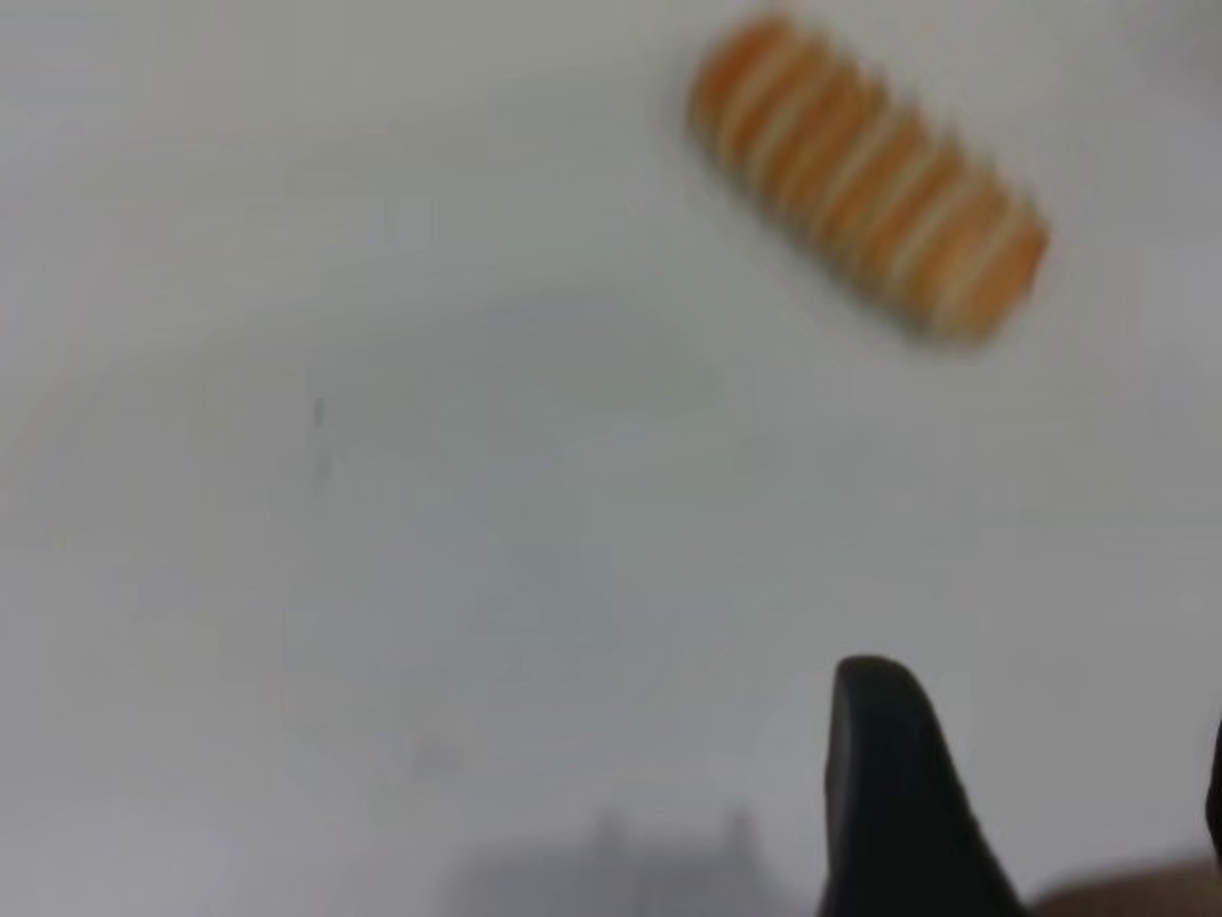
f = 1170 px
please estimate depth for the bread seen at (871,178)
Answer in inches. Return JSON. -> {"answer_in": 15.5}
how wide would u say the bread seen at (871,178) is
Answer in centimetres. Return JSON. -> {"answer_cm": 6.0}
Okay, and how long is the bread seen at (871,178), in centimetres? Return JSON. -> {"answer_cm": 13.5}
